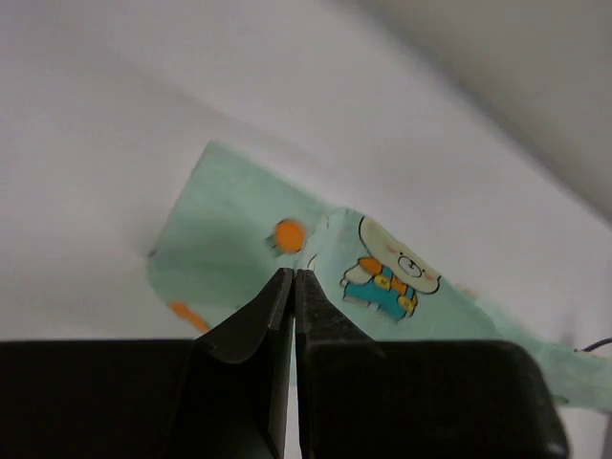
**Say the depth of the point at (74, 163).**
27.9 cm.

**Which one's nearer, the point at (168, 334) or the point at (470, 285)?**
The point at (168, 334).

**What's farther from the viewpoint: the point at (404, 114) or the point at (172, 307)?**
The point at (404, 114).

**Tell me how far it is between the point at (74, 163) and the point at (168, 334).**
15.4 cm.

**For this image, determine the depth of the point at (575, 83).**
44.5 cm.

